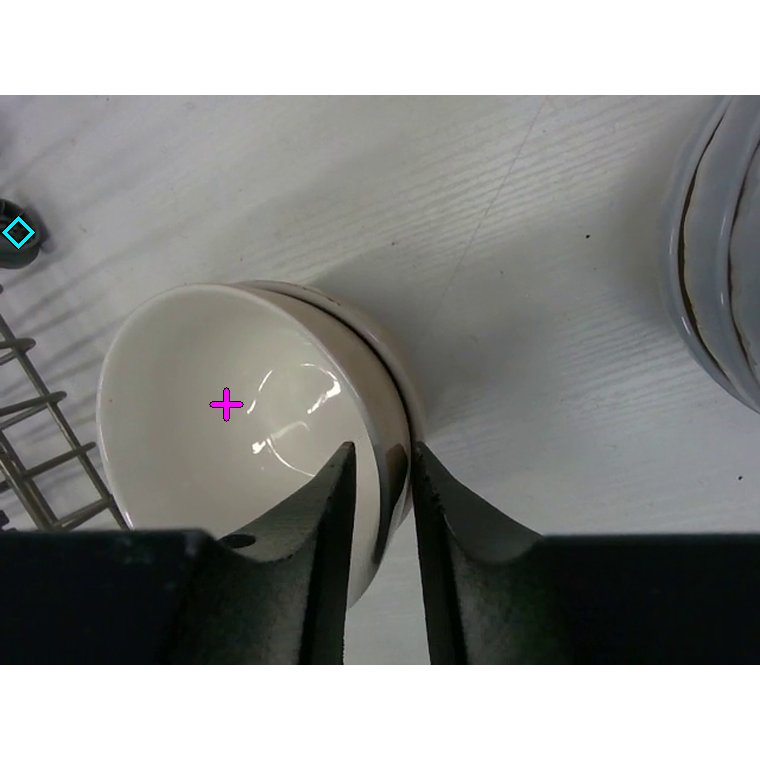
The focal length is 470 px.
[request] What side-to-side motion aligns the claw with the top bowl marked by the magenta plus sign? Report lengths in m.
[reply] 0.071m left
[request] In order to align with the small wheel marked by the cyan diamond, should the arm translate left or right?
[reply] left
